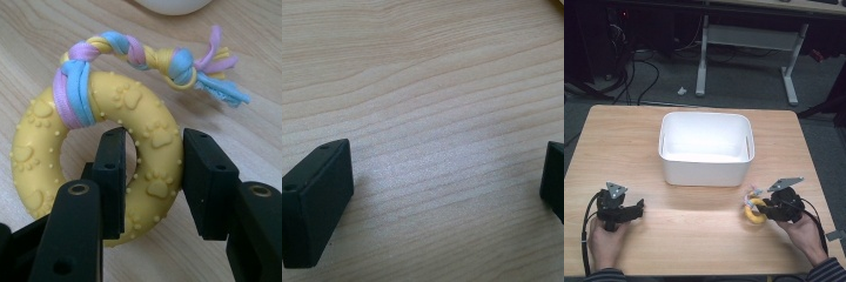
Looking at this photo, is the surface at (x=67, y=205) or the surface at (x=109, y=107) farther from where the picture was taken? Between the surface at (x=109, y=107) and the surface at (x=67, y=205), the one that lies farther from the camera is the surface at (x=109, y=107).
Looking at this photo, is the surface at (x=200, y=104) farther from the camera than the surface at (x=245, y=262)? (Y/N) Y
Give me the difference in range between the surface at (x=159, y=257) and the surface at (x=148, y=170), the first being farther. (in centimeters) Depth-wise, the surface at (x=159, y=257) exceeds the surface at (x=148, y=170) by 3.5cm.
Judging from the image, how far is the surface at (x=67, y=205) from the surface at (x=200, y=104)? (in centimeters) From the surface at (x=67, y=205) to the surface at (x=200, y=104) it is 10.9cm.
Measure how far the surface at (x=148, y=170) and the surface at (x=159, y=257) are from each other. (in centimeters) The Euclidean distance from the surface at (x=148, y=170) to the surface at (x=159, y=257) measures 5.9cm.
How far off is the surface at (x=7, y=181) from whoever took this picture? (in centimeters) In camera coordinates, the surface at (x=7, y=181) has a depth of 13.6cm.
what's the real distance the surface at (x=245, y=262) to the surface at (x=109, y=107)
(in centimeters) The estimated distance from the surface at (x=109, y=107) to the surface at (x=245, y=262) is 6.4cm.
